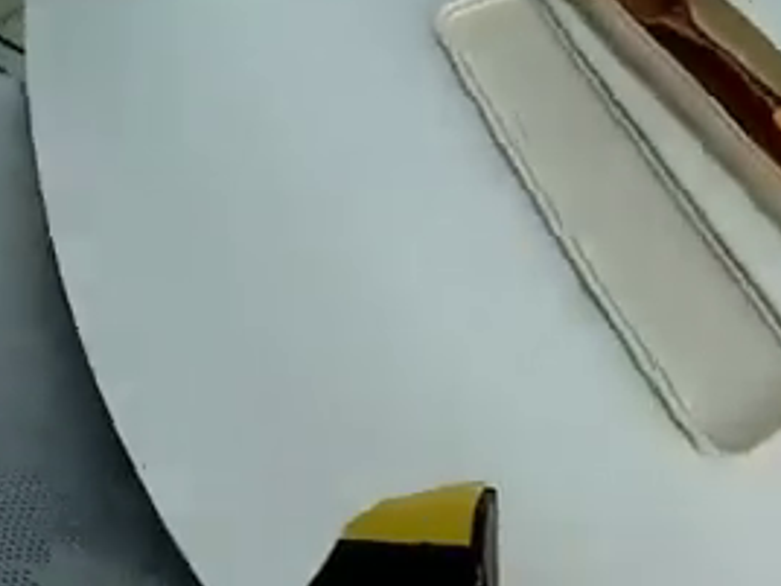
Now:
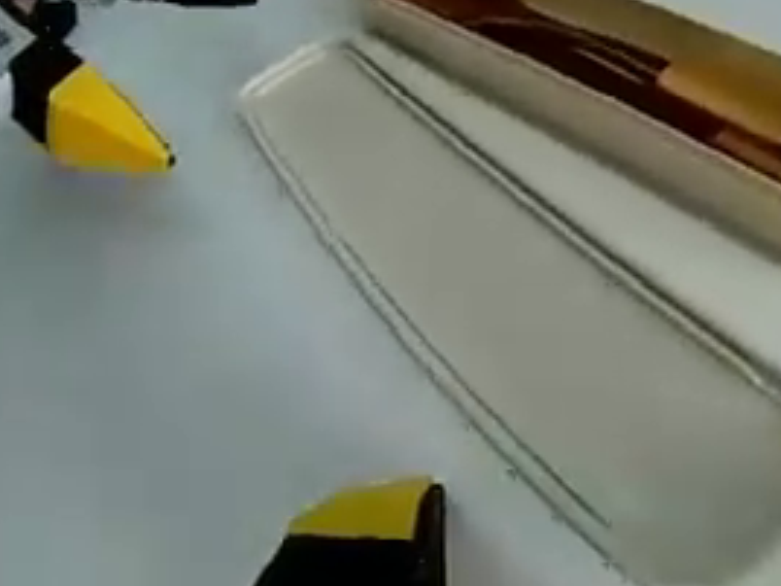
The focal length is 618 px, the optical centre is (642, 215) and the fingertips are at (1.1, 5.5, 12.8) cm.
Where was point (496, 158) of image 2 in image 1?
[637, 122]
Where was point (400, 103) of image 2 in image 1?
[569, 52]
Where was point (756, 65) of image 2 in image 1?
out of view
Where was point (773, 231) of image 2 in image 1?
out of view
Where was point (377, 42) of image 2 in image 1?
[561, 0]
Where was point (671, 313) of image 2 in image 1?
[742, 281]
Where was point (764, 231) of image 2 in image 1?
out of view
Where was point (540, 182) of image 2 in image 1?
[672, 162]
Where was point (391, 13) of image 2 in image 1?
out of view
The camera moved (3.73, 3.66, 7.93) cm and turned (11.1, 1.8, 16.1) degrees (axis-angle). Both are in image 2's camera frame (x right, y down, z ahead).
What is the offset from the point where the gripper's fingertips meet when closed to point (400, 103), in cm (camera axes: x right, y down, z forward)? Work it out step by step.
In image 1: (569, 52)
Lens distortion: too large to triangulate
Depth by eye ≈ 20.8 cm
Right of the camera ≈ -8.7 cm
Down from the camera ≈ -4.0 cm
From the fingertips = (right, down, depth) − fingertips = (-8.7, -4.0, 20.8) − (1.1, 5.5, 12.8) = (-9.8, -9.5, 8.0) cm
Between the fingers? no
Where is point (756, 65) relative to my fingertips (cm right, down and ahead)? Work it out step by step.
In image 1: out of view, so can't triangulate
Depth by eye ≈ 18.8 cm
Right of the camera ≈ 3.6 cm
Down from the camera ≈ -4.7 cm
From the fingertips = (right, down, depth) − fingertips = (3.6, -4.7, 18.8) − (1.1, 5.5, 12.8) = (2.5, -10.2, 6.0) cm
Between the fingers? no
